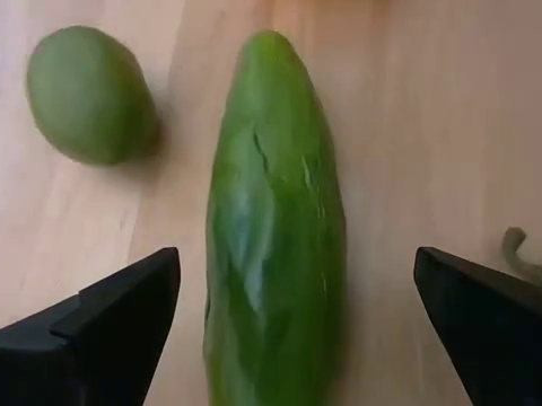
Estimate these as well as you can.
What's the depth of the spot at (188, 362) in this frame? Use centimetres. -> 13.8
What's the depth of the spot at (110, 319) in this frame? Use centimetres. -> 6.8
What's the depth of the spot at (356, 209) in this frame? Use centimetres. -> 14.6
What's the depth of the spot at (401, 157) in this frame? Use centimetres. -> 14.9
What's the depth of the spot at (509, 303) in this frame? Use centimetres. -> 7.1
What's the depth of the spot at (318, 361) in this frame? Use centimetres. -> 10.4
